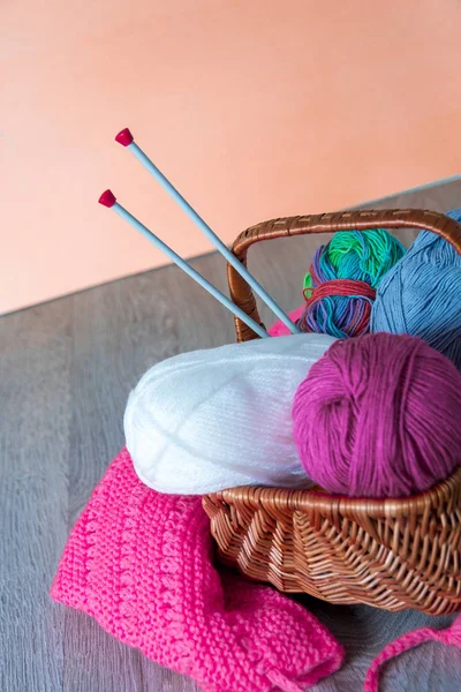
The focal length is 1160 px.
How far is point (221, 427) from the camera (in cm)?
75.8
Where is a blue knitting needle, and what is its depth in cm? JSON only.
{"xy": [203, 227], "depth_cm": 80.3}
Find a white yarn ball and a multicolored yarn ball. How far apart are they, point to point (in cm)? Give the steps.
White yarn ball: pixel (221, 416), depth ≈ 75.9 cm
Multicolored yarn ball: pixel (347, 281), depth ≈ 88.9 cm
Offset in the image plane ≈ 13.5 cm
Depth offset = 88.9 - 75.9 = 13.0 cm
Straight-line distance = √(offset in the image plane² + depth offset²) = √(13.5² + 13.0²) = 18.7 cm
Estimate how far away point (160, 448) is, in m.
0.773
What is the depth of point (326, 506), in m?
0.705
